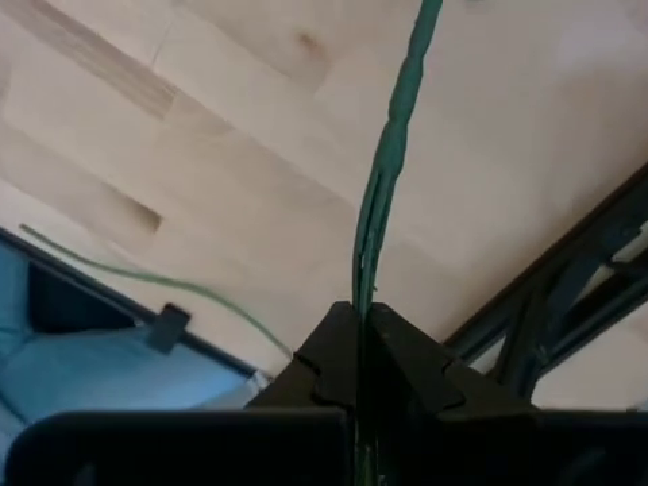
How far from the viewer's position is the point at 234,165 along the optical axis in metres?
0.315

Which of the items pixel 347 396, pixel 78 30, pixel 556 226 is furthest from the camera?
pixel 556 226

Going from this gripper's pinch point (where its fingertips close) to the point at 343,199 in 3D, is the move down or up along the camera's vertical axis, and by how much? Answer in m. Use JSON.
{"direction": "up", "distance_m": 0.051}

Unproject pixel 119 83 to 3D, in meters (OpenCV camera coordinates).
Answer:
(-0.137, -0.107, 0.289)

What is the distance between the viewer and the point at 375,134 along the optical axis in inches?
11.72

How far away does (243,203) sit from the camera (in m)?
0.329

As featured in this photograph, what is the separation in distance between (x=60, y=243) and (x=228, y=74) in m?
0.204

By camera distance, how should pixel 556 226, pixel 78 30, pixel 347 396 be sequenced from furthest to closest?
1. pixel 556 226
2. pixel 78 30
3. pixel 347 396

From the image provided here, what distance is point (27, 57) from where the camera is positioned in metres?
0.284

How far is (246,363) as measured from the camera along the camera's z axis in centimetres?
41.2

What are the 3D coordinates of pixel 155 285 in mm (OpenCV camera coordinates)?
(-144, 36, 371)

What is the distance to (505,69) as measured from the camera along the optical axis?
273mm

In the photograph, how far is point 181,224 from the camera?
0.341 meters

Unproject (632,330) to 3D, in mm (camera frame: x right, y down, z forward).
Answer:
(252, 71, 362)

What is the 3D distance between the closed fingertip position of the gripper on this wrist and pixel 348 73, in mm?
212

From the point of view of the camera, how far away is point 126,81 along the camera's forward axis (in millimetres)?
288

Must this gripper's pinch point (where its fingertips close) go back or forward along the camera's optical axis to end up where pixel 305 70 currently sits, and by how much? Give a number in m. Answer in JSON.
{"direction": "forward", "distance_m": 0.171}

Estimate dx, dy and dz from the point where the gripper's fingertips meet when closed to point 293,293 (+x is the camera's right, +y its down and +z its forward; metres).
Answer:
(-0.034, 0.024, 0.259)

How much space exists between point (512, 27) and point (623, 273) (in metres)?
0.197

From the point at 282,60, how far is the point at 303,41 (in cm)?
1.7

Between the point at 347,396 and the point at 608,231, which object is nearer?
the point at 347,396

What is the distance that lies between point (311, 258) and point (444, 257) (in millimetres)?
104

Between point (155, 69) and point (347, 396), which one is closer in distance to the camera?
point (347, 396)

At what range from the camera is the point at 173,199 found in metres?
0.330

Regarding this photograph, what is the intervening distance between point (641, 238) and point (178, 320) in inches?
14.36

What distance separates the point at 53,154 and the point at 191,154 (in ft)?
0.341
